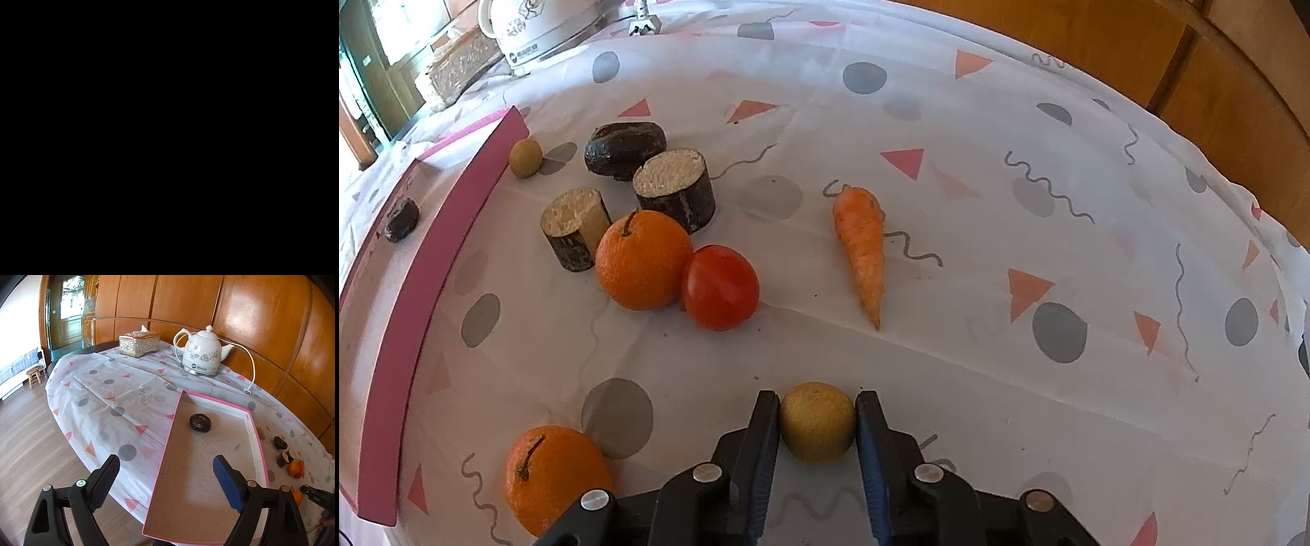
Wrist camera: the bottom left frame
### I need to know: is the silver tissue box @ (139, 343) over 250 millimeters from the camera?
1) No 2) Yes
2

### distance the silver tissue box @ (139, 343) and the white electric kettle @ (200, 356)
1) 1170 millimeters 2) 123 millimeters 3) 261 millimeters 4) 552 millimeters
3

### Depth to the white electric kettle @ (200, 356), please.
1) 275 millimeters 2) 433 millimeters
2

